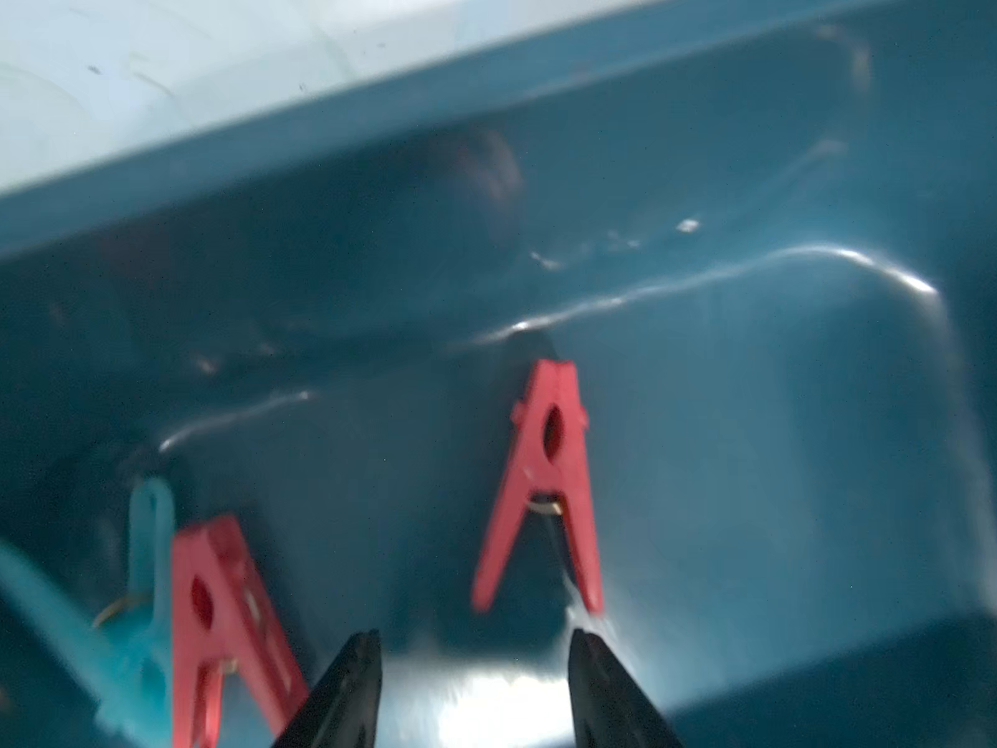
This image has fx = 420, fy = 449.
If the red clothespin at 228,634 swapped spots with whatever lies at the centre of the frame, would the red clothespin at 228,634 head right or left?
=> right
Suppose the red clothespin at 228,634 and a cup placed at the exact middle of the image trade positions. Which way does the red clothespin at 228,634 travel, right or left?
=> right
